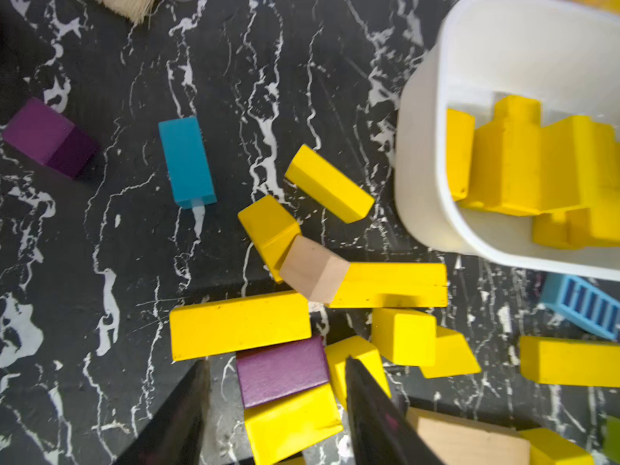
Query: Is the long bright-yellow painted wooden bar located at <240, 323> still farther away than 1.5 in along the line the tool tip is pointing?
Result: Yes.
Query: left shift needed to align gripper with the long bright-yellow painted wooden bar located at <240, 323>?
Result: Yes.
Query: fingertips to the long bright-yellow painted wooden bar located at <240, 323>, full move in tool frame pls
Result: 1.0 in to the left, 1.6 in down, 2.4 in forward.
